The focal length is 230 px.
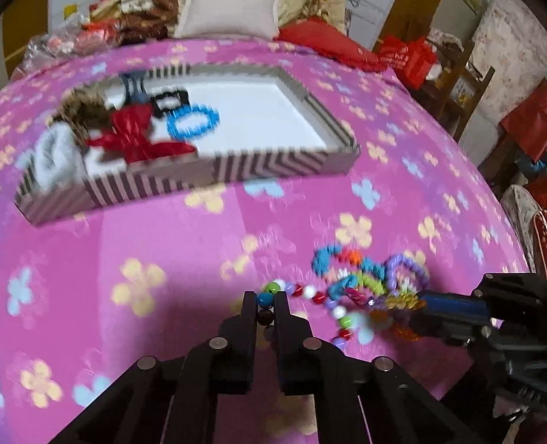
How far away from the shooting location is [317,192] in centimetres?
21.9

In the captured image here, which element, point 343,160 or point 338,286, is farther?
point 343,160

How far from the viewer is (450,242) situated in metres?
0.239

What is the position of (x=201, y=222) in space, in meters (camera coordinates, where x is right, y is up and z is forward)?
(-0.055, 0.000, 0.170)

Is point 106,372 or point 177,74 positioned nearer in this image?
point 106,372

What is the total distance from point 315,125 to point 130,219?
0.782 ft

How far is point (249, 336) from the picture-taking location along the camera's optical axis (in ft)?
0.281

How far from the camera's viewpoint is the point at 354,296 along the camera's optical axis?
153mm

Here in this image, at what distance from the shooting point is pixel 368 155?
28.7cm

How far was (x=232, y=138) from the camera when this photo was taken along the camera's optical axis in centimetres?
23.3

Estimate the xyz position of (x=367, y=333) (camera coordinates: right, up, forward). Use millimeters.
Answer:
(71, -82, 150)

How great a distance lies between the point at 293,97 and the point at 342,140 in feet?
0.404

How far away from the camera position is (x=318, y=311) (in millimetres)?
153

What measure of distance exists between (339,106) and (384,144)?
10.7 cm

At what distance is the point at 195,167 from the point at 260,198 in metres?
0.062

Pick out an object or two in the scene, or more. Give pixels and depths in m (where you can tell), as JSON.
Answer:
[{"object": "pink flowered cloth", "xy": [134, 250], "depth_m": 0.145}, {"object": "red bow", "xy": [134, 137], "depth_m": 0.179}, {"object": "multicoloured bead strand", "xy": [312, 293]}, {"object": "blue bracelet", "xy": [191, 122]}, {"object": "striped box", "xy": [229, 167], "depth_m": 0.177}]

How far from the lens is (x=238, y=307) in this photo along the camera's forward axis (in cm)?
14.2

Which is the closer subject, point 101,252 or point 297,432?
point 297,432
